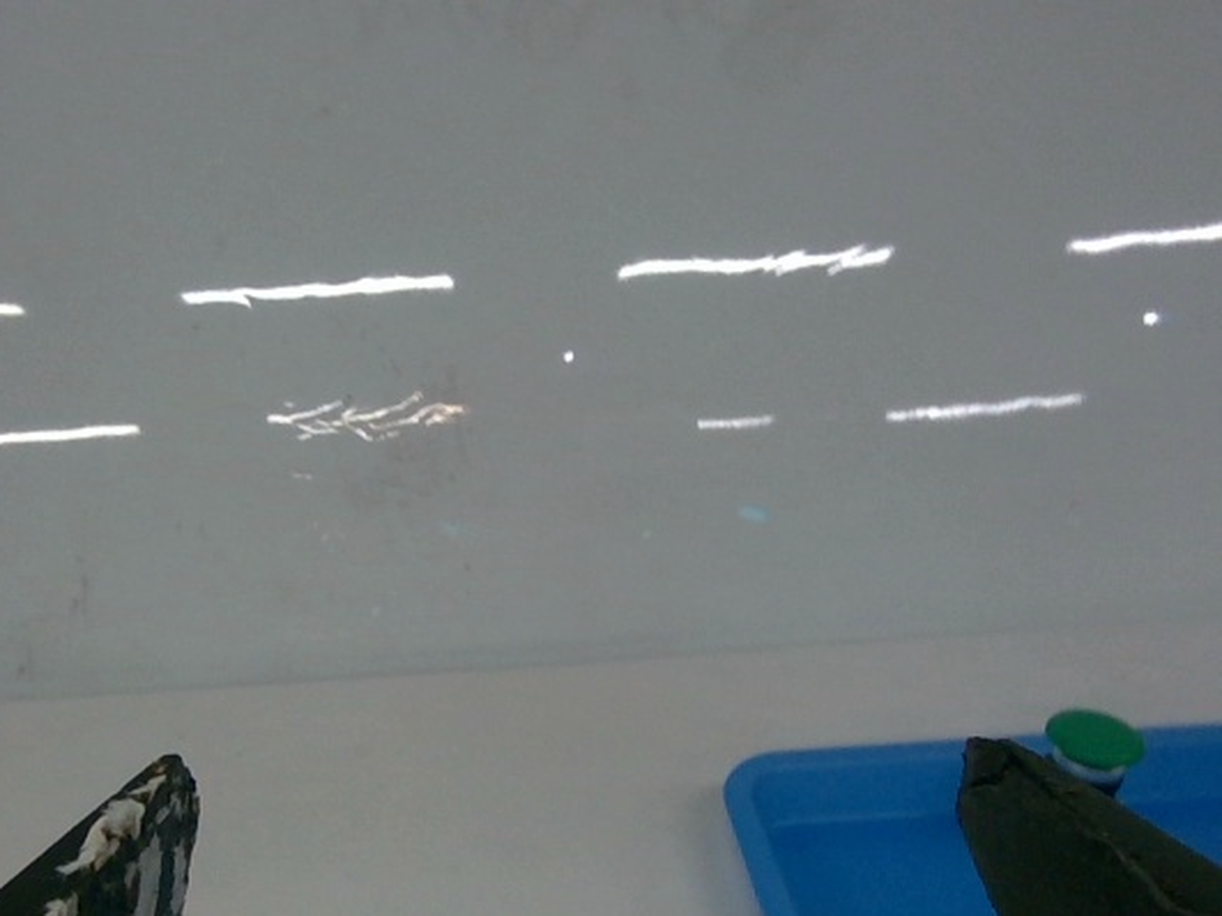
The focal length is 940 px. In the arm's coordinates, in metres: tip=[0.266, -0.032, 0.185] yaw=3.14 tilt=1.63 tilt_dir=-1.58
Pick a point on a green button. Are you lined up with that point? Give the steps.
Green button: at (1089, 737)
Spot straight below the gripper: below the picture
Error right in the picture ≈ 0.238 m
Error up in the picture ≈ 0.246 m
Picture right, in the arm's axes = (cos(yaw), sin(yaw)) = (cos(3.14), sin(3.14)) = (-1.000, 0.002)
Picture up, in the arm's axes = (-sin(yaw), cos(yaw)) = (-0.002, -1.000)
Move = error right × picture right + error up × picture up = 0.238 × (-1.000, 0.002) + 0.246 × (-0.002, -1.000) = (-0.238, -0.246) m
Target = tip + move = (0.266, -0.032) + (-0.238, -0.246) = (0.028, -0.278) m
Distance to move = √((-0.238)² + (-0.246)²) = 0.342 m
Lined up (within 0.02 m)? 0.342 ≥ 0.02, so no
